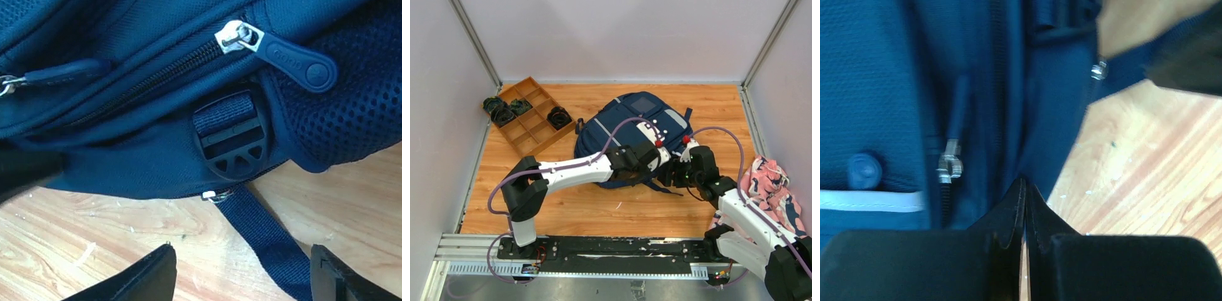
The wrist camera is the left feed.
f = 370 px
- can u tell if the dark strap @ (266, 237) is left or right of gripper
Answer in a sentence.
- With respect to the fingers, the dark strap @ (266, 237) is located on the right.
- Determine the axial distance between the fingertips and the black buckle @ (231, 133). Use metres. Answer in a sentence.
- Measured along the approach axis, the fingertips are short of the black buckle @ (231, 133) by 0.036 metres.
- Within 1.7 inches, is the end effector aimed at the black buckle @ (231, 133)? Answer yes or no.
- Yes.
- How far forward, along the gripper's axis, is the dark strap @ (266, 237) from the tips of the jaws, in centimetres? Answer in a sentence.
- The forward distance from the fingertips along the tool axis to the dark strap @ (266, 237) is 4.5 centimetres.
